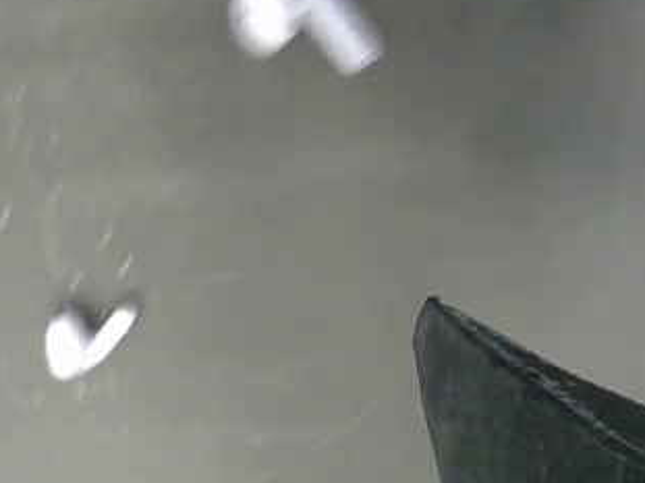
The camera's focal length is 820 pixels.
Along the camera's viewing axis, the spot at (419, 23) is 0.172 metres out.
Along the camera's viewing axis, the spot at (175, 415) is 0.249 metres out.
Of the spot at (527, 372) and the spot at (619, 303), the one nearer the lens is the spot at (527, 372).
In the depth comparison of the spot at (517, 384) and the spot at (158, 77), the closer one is the spot at (517, 384).
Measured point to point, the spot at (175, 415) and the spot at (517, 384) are 0.159 metres apart.
